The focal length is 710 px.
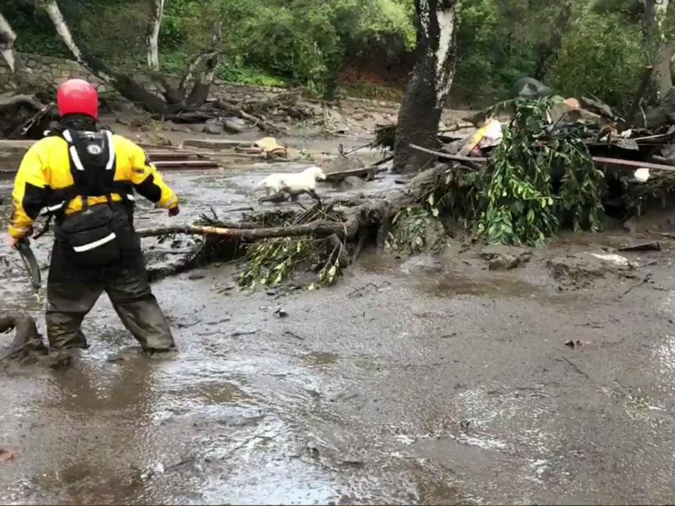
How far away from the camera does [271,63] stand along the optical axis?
28.2m

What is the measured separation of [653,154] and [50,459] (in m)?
7.49

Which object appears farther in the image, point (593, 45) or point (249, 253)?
point (593, 45)

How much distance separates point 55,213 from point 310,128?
1904cm

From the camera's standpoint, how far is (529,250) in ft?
23.8

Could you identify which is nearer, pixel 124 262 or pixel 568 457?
pixel 568 457

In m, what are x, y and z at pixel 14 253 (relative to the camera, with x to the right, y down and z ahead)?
(-3.35, 0.00, 7.35)

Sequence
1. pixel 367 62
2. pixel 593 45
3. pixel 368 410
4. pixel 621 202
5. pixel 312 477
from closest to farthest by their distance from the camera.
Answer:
1. pixel 312 477
2. pixel 368 410
3. pixel 621 202
4. pixel 593 45
5. pixel 367 62

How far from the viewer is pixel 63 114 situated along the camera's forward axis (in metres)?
4.40

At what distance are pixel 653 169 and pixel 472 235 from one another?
2075 millimetres

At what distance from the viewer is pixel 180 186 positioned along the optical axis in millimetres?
11719

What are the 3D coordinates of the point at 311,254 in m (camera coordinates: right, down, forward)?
(-0.25, 0.02, 6.77)

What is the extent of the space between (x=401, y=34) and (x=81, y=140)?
81.4 ft

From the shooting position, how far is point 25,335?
474cm

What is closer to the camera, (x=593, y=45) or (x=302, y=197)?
(x=302, y=197)

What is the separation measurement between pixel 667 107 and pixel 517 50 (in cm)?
2785

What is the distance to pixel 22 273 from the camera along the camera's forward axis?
680 cm

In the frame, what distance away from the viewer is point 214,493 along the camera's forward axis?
312 centimetres

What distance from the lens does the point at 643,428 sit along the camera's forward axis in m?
3.79

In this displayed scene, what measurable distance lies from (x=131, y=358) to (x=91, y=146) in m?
1.44

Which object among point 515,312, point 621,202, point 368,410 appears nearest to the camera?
point 368,410

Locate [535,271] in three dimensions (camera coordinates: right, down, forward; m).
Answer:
(1.86, 0.17, 6.65)

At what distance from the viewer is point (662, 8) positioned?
19578mm
